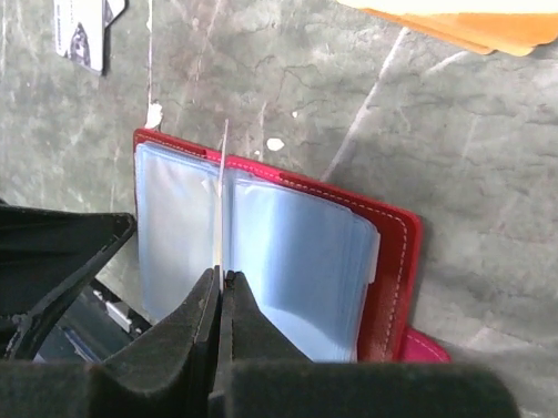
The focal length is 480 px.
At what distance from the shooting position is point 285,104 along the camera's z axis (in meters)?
0.18

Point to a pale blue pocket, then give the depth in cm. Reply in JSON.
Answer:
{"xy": [302, 261], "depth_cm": 18.4}

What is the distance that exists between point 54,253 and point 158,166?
7.2cm

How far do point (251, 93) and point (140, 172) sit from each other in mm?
81

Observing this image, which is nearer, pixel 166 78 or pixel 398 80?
pixel 398 80

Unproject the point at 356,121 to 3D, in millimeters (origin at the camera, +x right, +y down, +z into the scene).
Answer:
(25, -29, 163)

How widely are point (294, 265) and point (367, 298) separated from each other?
0.03 metres

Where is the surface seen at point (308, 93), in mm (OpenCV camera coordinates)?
(10, -41, 173)

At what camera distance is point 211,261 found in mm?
222

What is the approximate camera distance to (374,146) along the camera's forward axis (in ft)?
0.53

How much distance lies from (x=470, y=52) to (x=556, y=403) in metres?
0.10

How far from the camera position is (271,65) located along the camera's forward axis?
18.2 centimetres

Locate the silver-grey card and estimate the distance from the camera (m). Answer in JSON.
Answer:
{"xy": [221, 193], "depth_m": 0.206}

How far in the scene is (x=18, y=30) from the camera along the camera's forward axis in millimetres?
321

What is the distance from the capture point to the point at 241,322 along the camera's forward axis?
98 mm

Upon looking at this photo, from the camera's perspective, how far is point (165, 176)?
0.23m

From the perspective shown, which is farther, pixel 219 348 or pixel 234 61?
pixel 234 61

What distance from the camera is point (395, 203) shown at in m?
0.16

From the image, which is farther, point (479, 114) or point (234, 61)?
point (234, 61)

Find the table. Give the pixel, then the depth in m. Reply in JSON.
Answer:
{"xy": [540, 177], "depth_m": 0.131}
